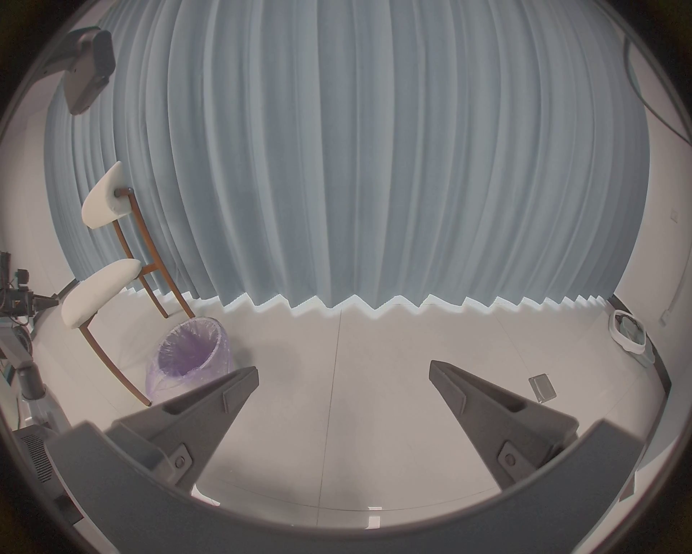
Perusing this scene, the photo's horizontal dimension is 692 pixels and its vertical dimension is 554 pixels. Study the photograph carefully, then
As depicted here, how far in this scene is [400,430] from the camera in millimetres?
426

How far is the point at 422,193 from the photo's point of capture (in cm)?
58.4

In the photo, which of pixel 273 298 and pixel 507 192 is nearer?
pixel 507 192

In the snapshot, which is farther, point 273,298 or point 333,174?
point 273,298

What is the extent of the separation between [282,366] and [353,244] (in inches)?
21.24

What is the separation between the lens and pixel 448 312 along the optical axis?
0.791 metres

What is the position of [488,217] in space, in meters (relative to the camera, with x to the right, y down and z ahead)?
(0.521, -0.218, 0.562)

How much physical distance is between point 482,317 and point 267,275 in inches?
40.56

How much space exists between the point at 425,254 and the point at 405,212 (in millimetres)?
189

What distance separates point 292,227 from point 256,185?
9.16 inches

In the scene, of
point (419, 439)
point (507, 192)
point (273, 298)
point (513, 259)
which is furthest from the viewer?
point (273, 298)

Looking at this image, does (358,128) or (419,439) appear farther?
(358,128)

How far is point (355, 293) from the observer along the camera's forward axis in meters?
0.890

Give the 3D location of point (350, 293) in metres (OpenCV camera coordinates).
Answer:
(0.020, 0.073, 0.868)

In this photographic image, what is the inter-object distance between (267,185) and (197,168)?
349mm

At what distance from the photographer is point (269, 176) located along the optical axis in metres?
0.547

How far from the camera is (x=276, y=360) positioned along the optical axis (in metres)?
0.642

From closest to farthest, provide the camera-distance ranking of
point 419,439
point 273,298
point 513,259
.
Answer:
point 419,439 < point 513,259 < point 273,298

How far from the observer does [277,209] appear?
0.615m

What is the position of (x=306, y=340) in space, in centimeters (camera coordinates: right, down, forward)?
(-15.8, 25.1, 71.6)

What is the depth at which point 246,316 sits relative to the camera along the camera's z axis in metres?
0.834

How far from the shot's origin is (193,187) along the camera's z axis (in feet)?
1.890

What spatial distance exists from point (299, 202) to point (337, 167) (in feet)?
0.643
